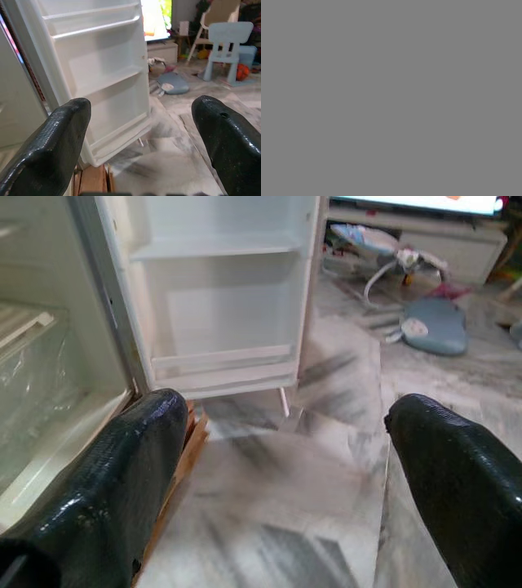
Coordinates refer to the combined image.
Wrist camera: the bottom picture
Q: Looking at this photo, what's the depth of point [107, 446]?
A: 6.6cm
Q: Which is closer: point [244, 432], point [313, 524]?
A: Point [313, 524]
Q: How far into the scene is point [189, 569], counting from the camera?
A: 79.0cm
